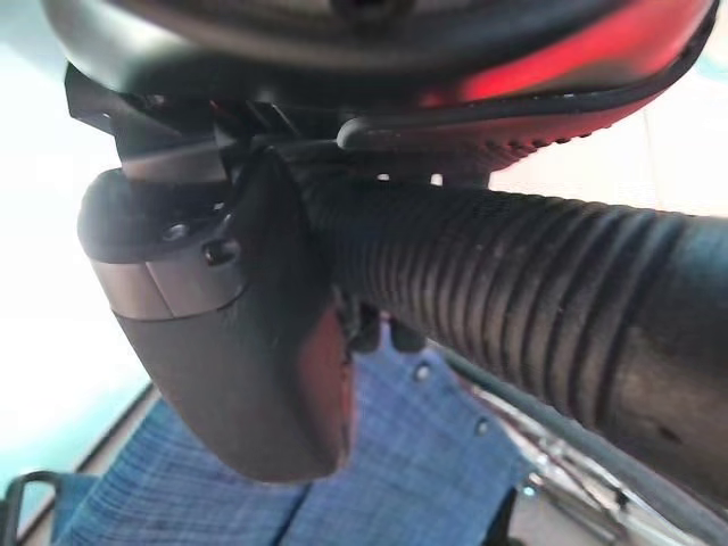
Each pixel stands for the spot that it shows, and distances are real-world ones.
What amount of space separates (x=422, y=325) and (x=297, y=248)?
0.029 metres

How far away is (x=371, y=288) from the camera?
0.072m

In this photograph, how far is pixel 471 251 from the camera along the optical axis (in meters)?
0.057

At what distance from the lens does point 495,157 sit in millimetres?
68

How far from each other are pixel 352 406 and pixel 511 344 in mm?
55

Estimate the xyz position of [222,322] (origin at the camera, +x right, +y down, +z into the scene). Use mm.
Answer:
(-25, 7, 61)

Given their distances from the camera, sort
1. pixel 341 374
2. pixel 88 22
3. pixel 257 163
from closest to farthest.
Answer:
pixel 88 22 < pixel 257 163 < pixel 341 374

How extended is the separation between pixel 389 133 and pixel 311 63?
0.63 inches

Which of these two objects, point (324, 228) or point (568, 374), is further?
point (324, 228)

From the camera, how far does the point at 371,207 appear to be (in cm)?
7.2

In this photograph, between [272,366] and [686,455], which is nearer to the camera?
[686,455]

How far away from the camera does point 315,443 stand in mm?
81

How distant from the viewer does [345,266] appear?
2.99 inches

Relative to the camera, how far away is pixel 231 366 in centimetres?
6.6

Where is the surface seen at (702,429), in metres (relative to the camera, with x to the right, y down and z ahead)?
(0.039, 0.016, 0.039)

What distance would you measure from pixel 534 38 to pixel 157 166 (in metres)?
0.056

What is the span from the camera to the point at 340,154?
0.243 ft
